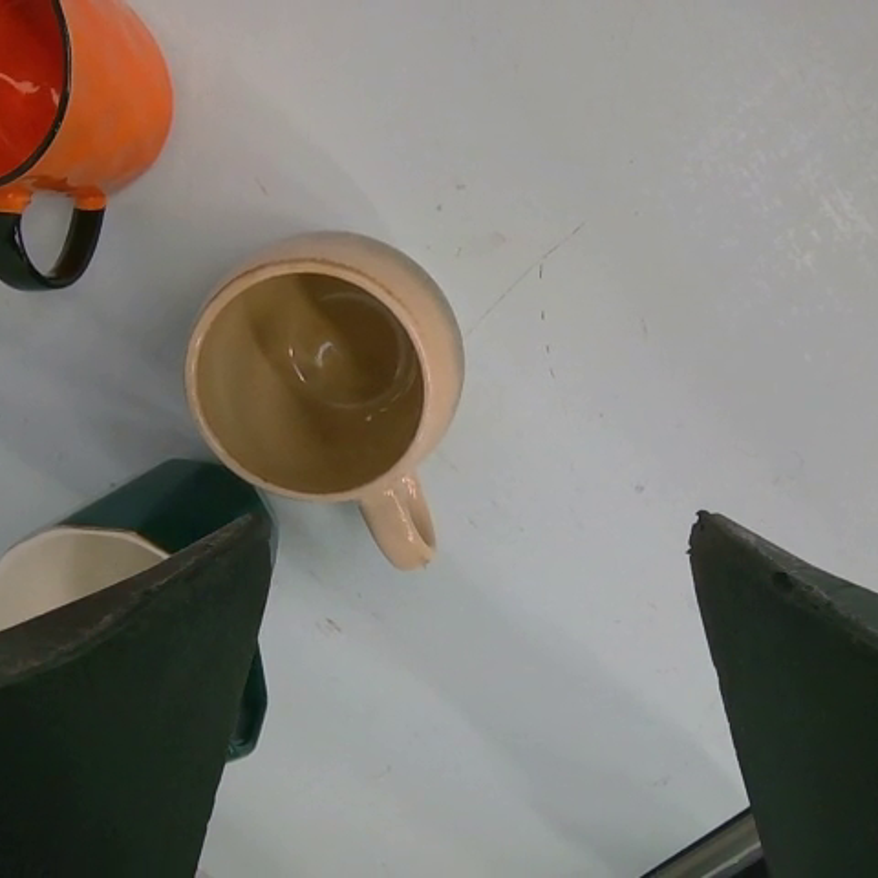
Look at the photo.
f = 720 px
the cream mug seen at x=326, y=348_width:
90 millimetres
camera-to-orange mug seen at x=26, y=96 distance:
293 millimetres
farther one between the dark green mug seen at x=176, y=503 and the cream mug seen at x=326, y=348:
the cream mug
